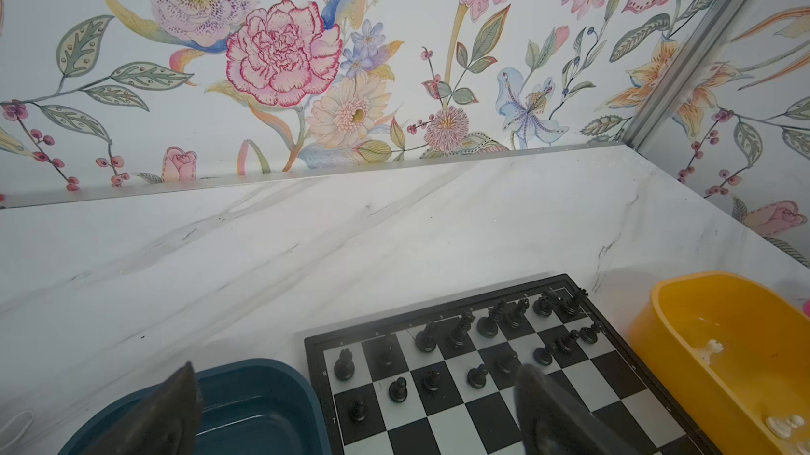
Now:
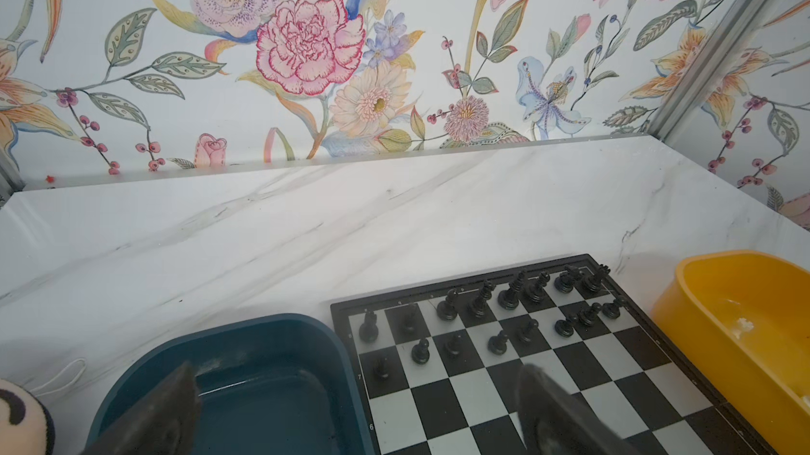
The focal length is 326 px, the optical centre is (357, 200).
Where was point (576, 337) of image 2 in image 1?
[554, 365]
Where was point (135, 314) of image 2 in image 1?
[91, 354]
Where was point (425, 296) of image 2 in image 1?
[403, 326]
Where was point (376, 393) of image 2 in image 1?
[351, 438]
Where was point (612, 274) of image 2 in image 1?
[590, 296]
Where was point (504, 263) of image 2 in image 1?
[484, 285]
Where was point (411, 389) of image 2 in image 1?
[387, 432]
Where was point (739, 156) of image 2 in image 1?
[707, 167]
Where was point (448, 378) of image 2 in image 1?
[426, 417]
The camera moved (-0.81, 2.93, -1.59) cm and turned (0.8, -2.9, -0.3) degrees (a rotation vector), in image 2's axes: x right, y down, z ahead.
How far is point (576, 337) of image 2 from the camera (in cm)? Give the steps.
Match in image 1: (554, 365)
Lens distortion: small, but non-square pixels can throw off triangulation
Estimated depth ~ 31.4 cm
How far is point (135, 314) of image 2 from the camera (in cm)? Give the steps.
Match in image 1: (91, 354)
Lens distortion: small, but non-square pixels can throw off triangulation
Estimated depth ~ 32.4 cm
